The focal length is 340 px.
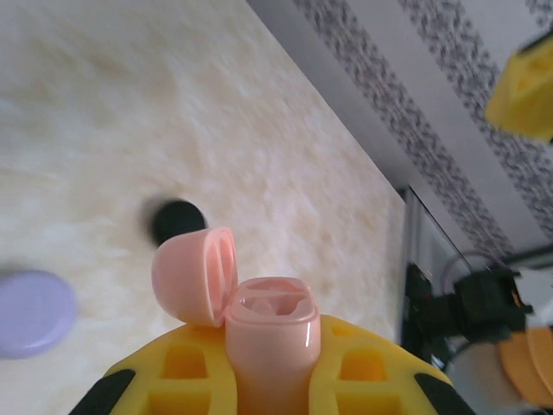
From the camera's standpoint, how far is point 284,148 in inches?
18.29

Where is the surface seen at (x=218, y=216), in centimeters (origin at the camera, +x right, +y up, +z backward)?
(-5.2, -0.6, -33.7)

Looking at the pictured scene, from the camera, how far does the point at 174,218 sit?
28.2cm

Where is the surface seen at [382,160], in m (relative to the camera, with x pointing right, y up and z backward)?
(0.239, 0.107, -0.727)

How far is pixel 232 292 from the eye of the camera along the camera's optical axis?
0.272 ft

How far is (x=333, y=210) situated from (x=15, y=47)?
1.279 feet

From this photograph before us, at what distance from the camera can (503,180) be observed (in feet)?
2.19

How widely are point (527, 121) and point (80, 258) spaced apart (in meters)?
0.28

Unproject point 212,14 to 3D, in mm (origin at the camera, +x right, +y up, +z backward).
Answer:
(-81, 272, -468)

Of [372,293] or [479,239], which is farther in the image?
[479,239]

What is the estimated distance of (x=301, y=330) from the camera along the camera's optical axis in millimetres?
64

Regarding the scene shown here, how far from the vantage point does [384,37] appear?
1.908 ft

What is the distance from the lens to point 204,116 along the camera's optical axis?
1.242 ft

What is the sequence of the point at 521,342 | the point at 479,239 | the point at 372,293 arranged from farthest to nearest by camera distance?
1. the point at 479,239
2. the point at 521,342
3. the point at 372,293

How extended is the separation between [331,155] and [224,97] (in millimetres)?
211

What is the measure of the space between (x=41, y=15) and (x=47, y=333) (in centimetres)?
26.3

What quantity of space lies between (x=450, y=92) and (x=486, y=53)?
0.255 ft

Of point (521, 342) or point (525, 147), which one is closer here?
point (525, 147)

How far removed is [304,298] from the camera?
7.8cm

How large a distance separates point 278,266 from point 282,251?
0.02 meters

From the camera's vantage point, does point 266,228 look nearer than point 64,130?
No

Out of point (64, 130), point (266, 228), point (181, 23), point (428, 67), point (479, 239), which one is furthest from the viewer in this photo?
point (479, 239)

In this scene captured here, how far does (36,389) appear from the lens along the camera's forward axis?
7.62 inches
